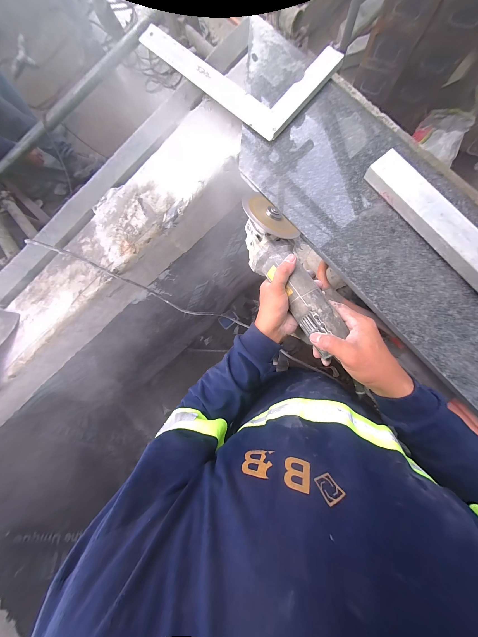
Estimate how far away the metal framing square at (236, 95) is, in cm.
36.5
